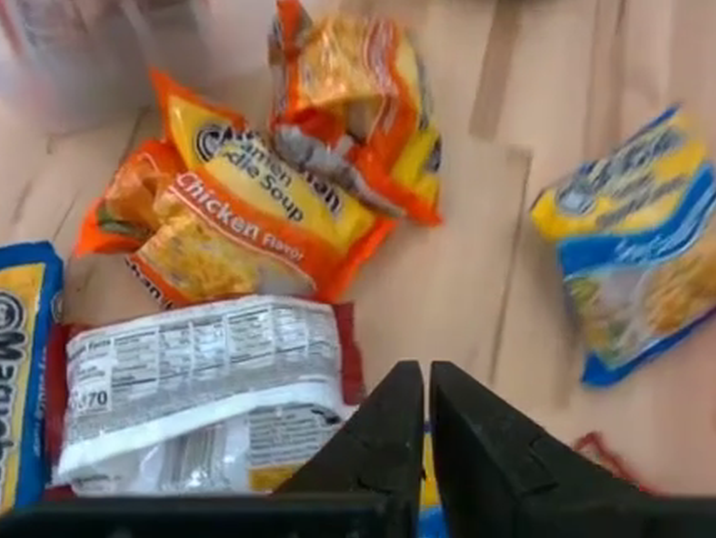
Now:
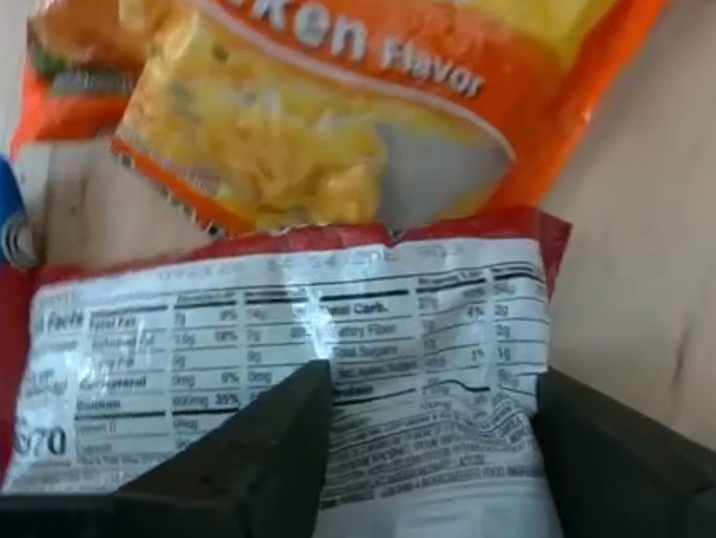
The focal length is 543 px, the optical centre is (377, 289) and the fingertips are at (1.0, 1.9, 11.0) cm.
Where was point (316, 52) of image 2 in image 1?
[238, 234]
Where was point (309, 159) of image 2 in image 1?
[227, 275]
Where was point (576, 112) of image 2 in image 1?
[345, 274]
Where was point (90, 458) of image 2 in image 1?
[117, 405]
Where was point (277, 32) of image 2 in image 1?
[224, 225]
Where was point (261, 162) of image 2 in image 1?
[205, 274]
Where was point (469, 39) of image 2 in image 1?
[300, 238]
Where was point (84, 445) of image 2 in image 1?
[115, 398]
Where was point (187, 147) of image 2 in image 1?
[170, 263]
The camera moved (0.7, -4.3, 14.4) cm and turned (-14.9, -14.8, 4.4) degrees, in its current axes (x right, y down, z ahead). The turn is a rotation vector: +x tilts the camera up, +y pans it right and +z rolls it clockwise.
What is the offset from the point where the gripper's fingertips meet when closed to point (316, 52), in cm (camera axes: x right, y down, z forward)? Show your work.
Match in image 1: (238, 234)
Lens distortion: small
Corrected for the turn = (238, 234) rotated by (14.9, 14.8, -4.4) degrees = (368, 94)
Parallax in x = 368 − 316 = 52 px
Pixels from centre = 368 − 377 = -9 px
Depth = (focal length × move right − pixels from centre × move ahead) / parallax = (543 × 0.7 − (-9) × 14.4) / 52 = (380.1 − (-129.6)) / 52 = 509.7 / 52 = 9.8 cm
Right of the camera = (x − centre x) × depth / focal length = (316 − 377) × 9.8 / 543 = -1.1 cm
Down from the camera = (y − centre y) × depth / focal length = (52 − 289) × 9.8 / 543 = -4.3 cm
Offset = (right, down, depth) − fingertips = (-1.1, -4.3, 9.8) − (1.0, 1.9, 11.0) = (-2.1, -6.2, -1.2) cm
Between the fingers? no
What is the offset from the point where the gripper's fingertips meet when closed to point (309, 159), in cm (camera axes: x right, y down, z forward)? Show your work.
Match in image 1: (227, 275)
Lens distortion: small
Corrected for the turn = (227, 275) rotated by (14.9, 14.8, -4.4) degrees = (363, 138)
Parallax in x = 363 − 309 = 54 px
Pixels from centre = 363 − 377 = -14 px
Depth = (focal length × move right − pixels from centre × move ahead) / parallax = (543 × 0.7 − (-14) × 14.4) / 54 = (380.1 − (-201.6)) / 54 = 581.7 / 54 = 10.8 cm
Right of the camera = (x − centre x) × depth / focal length = (309 − 377) × 10.8 / 543 = -1.4 cm
Down from the camera = (y − centre y) × depth / focal length = (159 − 289) × 10.8 / 543 = -2.6 cm
Offset = (right, down, depth) − fingertips = (-1.4, -2.6, 10.8) − (1.0, 1.9, 11.0) = (-2.4, -4.5, -0.2) cm
Between the fingers? no
